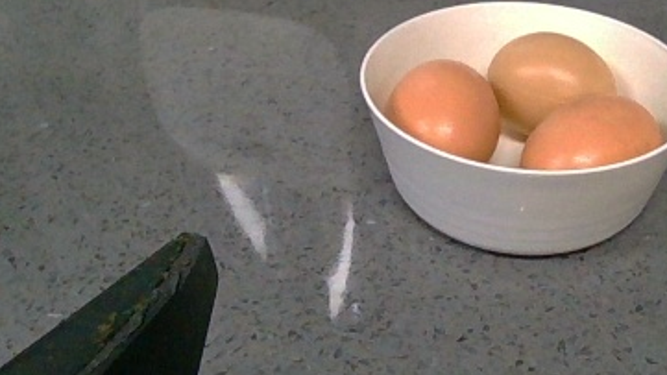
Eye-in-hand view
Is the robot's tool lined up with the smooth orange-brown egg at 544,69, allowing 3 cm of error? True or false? False
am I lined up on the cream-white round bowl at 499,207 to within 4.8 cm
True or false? False
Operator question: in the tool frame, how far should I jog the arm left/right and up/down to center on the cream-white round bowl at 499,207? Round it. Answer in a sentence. To line the gripper up with the cream-white round bowl at 499,207 in its own frame, it should move 1 cm right and 8 cm down.
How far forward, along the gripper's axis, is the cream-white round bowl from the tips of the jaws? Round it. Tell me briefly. 10 cm along the approach axis.
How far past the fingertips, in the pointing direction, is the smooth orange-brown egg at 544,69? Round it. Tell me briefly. 17 cm more.
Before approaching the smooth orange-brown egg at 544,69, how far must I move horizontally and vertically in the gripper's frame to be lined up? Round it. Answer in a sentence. It's 3 cm right and 6 cm down in the gripper's frame.
